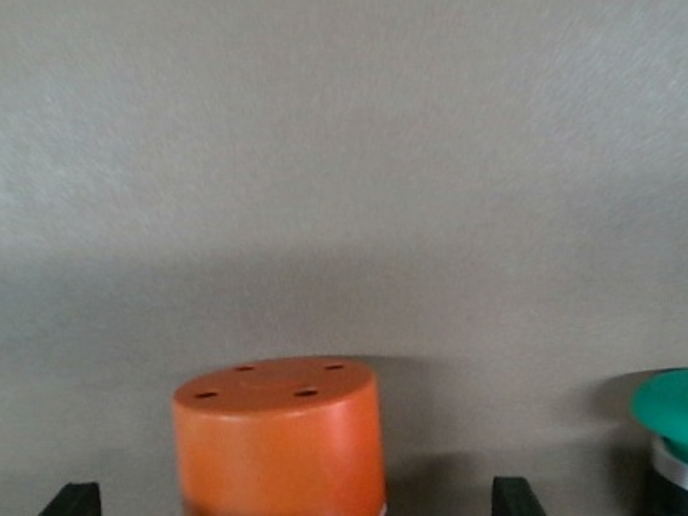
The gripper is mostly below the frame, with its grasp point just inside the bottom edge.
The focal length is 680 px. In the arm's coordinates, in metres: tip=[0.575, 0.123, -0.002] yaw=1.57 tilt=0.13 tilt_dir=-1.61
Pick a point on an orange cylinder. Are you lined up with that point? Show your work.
Orange cylinder: pixel (280, 478)
Going straight down, the gripper lands at: (300, 496)
Gap right in the image ≈ 0.003 m
Gap up in the image ≈ 0.021 m
Image right, in the arm's axes = (cos(yaw), sin(yaw)) = (cos(1.57), sin(1.57)) = (0.001, 1.000)
Image up, in the arm's axes = (-sin(yaw), cos(yaw)) = (-1.000, 0.001)
Move = gap right · image right + gap up · image up = 0.003 · (0.001, 1.000) + 0.021 · (-1.000, 0.001) = (-0.021, 0.003) m
Goal = tip + move = (0.575, 0.123) + (-0.021, 0.003) = (0.554, 0.126) m
Distance to move = √((-0.021)² + 0.003²) = 0.021 m
Lined up (within 0.02 m)? 0.021 ≥ 0.02, so no
